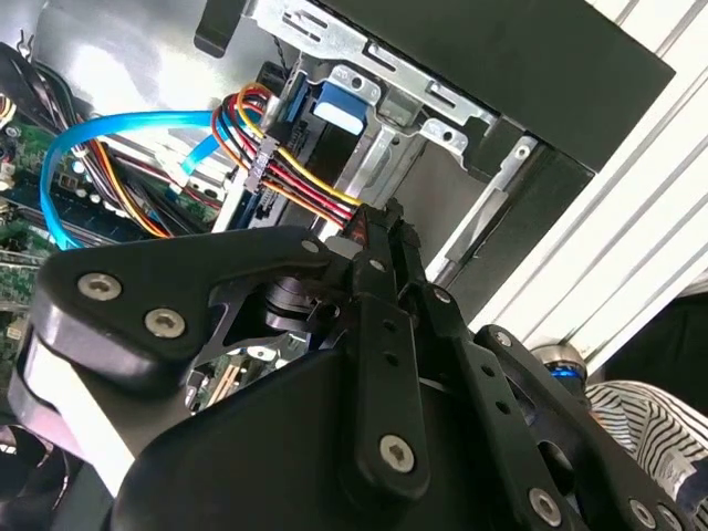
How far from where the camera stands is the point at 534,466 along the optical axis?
0.073 meters

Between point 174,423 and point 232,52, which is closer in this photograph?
point 174,423

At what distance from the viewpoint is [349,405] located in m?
0.072

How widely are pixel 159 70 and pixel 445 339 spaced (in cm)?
26.8

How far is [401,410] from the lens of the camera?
2.81 inches

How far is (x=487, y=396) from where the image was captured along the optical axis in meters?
0.085

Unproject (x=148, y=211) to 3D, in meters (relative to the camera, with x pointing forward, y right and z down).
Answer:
(0.265, -0.123, -0.031)

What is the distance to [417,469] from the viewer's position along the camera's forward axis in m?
0.063

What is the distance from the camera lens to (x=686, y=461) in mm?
598

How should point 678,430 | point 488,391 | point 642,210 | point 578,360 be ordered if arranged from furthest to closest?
point 678,430 → point 578,360 → point 642,210 → point 488,391

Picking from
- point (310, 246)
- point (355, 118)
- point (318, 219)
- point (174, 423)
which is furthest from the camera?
point (318, 219)

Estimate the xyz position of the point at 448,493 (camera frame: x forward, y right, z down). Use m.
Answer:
(0.069, 0.015, 0.036)

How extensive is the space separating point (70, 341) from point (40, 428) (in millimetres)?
22

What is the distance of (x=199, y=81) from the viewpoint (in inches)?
11.19

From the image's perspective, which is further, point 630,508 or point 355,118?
point 355,118

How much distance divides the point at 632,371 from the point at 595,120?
2.210ft

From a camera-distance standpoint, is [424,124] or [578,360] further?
[578,360]

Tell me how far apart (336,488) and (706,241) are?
434mm

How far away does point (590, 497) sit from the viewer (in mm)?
85

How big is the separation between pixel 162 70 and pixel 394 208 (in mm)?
212

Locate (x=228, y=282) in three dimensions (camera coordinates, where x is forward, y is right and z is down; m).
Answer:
(0.088, -0.025, 0.004)

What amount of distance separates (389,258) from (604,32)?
0.289 ft

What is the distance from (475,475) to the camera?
0.245 feet
